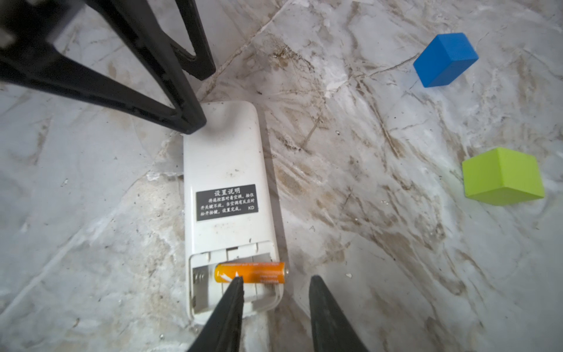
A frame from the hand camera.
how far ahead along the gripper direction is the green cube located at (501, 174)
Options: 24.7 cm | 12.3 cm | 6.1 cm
6.1 cm
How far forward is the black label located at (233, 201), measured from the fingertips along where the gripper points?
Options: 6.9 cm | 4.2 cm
4.2 cm
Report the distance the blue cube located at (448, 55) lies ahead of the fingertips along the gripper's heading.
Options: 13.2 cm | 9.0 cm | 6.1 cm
13.2 cm
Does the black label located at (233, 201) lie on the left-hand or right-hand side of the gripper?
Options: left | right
left
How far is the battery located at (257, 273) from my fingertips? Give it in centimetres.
1.7 cm.
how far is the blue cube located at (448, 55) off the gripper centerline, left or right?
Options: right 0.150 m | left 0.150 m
right 0.150 m
